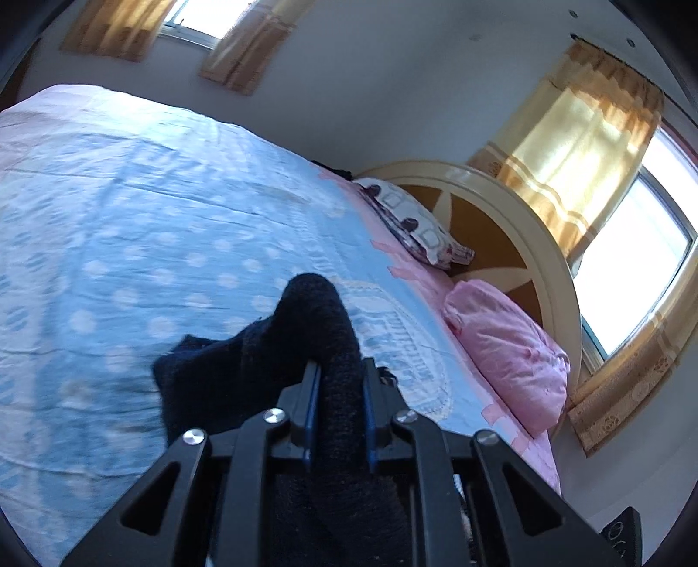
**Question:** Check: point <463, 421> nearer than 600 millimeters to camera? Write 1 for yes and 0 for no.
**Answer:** 1

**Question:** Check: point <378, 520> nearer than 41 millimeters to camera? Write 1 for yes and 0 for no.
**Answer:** 0

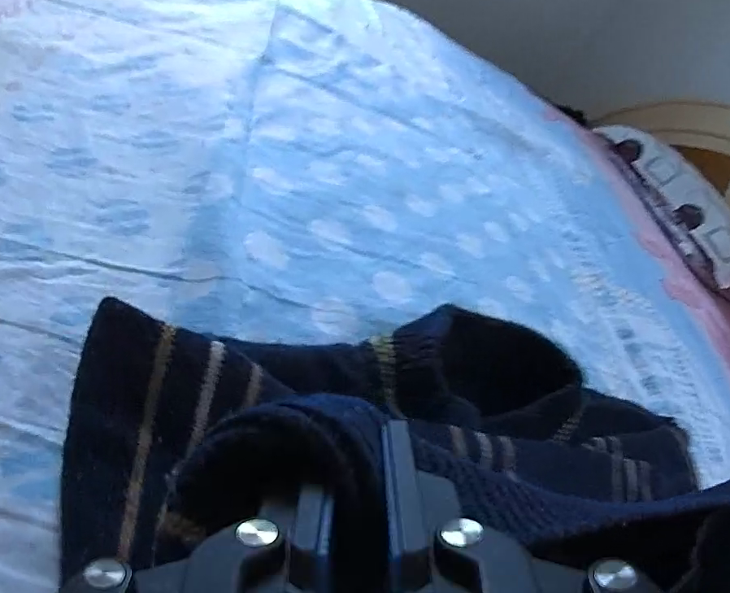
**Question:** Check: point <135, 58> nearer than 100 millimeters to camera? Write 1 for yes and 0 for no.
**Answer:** 0

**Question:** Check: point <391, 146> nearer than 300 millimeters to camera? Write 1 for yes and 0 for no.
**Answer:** 0

